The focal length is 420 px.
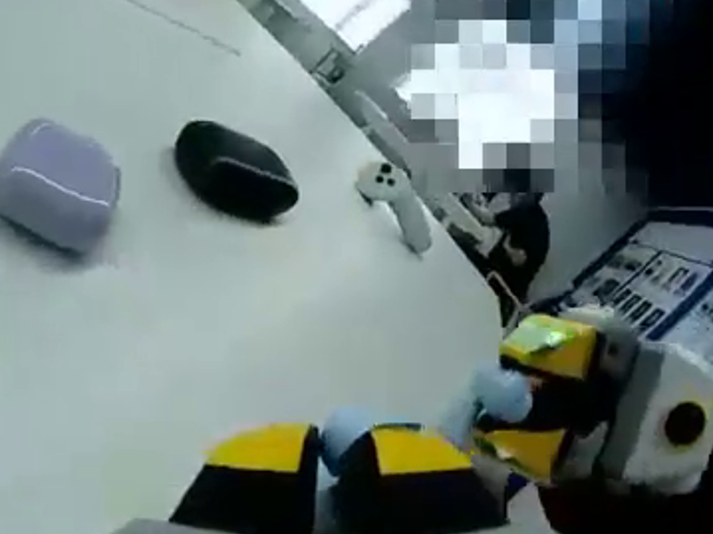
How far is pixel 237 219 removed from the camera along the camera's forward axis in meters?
0.23

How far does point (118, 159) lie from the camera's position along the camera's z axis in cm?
17.5

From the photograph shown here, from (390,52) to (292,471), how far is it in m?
5.10

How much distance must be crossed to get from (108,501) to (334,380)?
0.451 feet

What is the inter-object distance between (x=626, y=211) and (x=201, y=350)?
4.99 meters

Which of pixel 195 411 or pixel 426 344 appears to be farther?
pixel 426 344

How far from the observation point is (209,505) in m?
0.07

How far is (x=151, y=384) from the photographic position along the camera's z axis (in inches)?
4.77

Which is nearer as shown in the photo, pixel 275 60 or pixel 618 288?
pixel 275 60

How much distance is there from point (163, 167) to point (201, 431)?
0.15 metres

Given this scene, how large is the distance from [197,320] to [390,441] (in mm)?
96

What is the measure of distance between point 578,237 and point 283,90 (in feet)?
14.40

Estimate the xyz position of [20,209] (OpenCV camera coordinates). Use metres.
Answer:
(-0.105, -0.015, 0.099)

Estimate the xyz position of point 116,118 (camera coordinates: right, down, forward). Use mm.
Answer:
(-133, -80, 193)

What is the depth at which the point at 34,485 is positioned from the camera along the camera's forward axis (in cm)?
6.8

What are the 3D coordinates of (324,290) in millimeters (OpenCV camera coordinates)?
(-20, 15, 267)

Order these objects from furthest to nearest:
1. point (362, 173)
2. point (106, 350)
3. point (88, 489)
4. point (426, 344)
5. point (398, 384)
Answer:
point (362, 173) → point (426, 344) → point (398, 384) → point (106, 350) → point (88, 489)

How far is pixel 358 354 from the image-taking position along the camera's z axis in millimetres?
248

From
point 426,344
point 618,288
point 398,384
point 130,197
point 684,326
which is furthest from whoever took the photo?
point 618,288

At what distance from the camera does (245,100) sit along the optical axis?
1.323 feet

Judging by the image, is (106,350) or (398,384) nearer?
(106,350)

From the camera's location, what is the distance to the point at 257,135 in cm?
36.0

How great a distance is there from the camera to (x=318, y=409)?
0.18m
